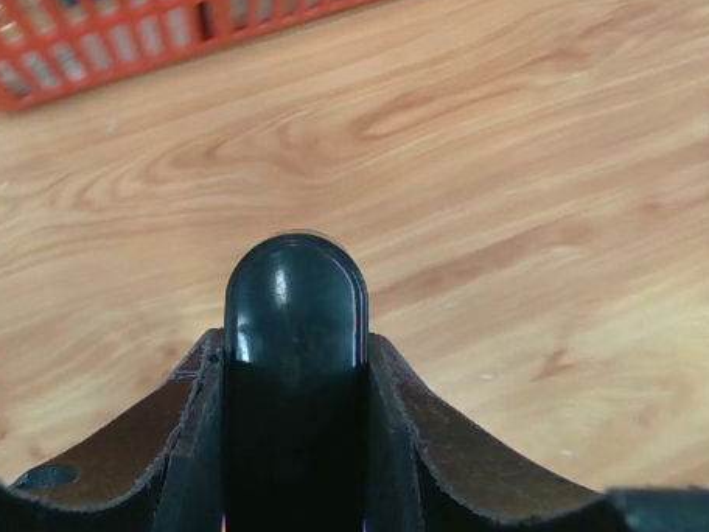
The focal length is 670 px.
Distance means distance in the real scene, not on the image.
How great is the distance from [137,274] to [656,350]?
27.4 centimetres

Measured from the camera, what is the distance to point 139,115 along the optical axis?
362mm

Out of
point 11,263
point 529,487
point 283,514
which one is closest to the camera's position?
point 529,487

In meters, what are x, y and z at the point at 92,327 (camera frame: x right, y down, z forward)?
(-0.132, 0.031, 0.328)

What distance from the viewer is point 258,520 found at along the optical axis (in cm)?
12.0

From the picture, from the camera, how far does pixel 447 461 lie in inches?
3.23

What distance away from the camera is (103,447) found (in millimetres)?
83

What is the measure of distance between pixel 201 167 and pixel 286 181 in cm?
4.7

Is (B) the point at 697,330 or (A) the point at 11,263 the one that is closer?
(A) the point at 11,263

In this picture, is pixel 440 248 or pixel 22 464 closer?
pixel 22 464

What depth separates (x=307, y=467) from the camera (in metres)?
0.12

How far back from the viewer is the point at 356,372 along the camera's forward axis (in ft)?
0.41

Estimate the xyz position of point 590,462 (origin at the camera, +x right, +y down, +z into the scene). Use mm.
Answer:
(116, 98, 343)

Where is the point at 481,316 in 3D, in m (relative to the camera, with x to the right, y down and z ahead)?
(0.065, 0.026, 0.357)

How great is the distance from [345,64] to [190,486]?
0.35 metres

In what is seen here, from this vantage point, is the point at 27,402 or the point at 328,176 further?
the point at 328,176

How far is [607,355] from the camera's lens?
0.36 meters

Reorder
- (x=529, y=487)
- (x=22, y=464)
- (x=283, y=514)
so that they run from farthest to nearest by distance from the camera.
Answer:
1. (x=22, y=464)
2. (x=283, y=514)
3. (x=529, y=487)

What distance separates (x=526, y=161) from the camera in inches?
15.20

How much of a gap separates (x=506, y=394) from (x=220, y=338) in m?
0.24

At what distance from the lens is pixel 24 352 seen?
12.60 inches

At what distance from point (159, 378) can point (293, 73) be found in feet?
0.61

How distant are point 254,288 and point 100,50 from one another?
0.834 ft
